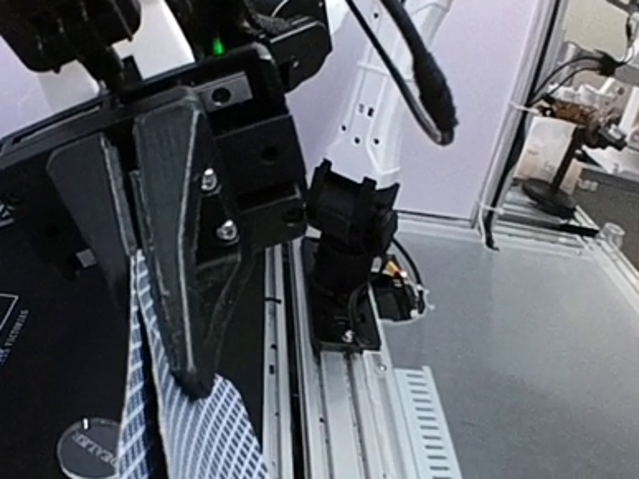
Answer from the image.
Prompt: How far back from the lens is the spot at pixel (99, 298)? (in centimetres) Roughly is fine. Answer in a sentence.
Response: The distance from the camera to the spot at pixel (99, 298) is 54 centimetres.

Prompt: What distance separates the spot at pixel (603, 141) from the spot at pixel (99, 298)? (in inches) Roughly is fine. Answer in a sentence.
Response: Measured point to point, the spot at pixel (603, 141) and the spot at pixel (99, 298) are 35 inches apart.

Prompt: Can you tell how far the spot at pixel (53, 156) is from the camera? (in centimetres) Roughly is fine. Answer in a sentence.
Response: The distance between the lens and the spot at pixel (53, 156) is 15 centimetres.

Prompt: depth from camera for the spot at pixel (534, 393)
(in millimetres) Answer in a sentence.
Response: From where the picture was taken, the spot at pixel (534, 393) is about 534 millimetres away.

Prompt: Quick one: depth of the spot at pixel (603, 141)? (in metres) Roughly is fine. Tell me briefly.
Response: The depth of the spot at pixel (603, 141) is 0.95 metres.

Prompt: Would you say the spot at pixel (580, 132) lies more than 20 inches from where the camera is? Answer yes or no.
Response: yes

